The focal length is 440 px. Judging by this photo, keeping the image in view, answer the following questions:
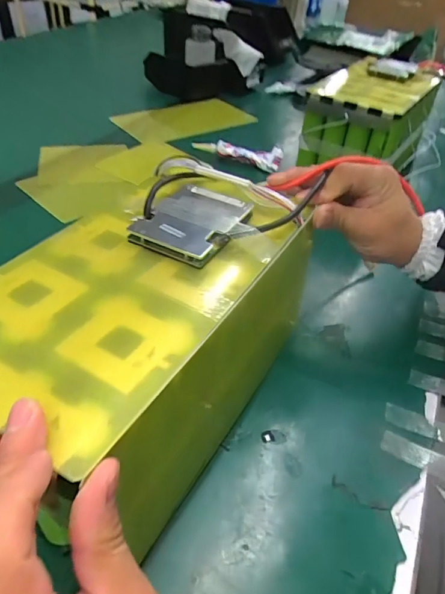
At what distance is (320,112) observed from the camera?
0.610m

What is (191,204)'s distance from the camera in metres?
0.329

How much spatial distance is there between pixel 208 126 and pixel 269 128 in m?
0.141

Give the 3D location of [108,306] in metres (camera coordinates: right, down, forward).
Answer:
(-0.067, 0.005, 0.256)

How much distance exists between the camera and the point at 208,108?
966mm

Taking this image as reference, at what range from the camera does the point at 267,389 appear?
1.307 ft

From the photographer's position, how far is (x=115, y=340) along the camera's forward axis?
0.781 feet

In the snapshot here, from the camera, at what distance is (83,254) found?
29.3 cm

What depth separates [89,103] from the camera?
3.933 ft

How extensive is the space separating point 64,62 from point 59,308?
3.556 ft

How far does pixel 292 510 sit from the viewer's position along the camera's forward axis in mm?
316

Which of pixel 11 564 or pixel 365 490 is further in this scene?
pixel 365 490

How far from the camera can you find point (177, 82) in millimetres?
996

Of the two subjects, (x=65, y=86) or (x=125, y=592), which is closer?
(x=125, y=592)

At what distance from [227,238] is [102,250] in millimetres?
86

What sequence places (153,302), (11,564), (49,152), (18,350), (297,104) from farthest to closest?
(297,104) > (49,152) > (153,302) > (18,350) > (11,564)

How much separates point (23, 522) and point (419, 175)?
72.1 centimetres

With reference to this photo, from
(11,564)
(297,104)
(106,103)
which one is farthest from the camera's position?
(106,103)

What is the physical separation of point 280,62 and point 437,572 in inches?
46.92

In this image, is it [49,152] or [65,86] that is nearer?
[49,152]

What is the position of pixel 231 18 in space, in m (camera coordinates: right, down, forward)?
(0.021, -0.684, 1.074)

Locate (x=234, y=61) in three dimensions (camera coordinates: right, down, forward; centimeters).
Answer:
(2.6, -52.7, 97.6)

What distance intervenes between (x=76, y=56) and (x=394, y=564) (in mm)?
1176
